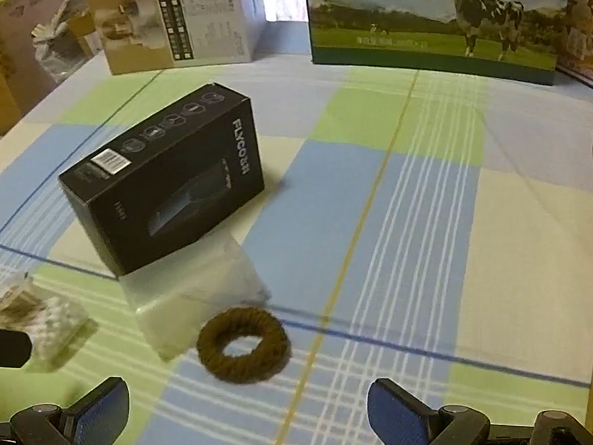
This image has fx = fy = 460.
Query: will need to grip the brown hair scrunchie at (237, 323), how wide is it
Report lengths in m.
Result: 0.050 m
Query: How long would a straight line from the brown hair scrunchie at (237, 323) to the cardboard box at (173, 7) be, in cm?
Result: 37.7 cm
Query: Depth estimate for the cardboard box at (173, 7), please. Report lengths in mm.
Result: 435 mm
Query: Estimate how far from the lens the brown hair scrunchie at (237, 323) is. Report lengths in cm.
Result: 25.5 cm
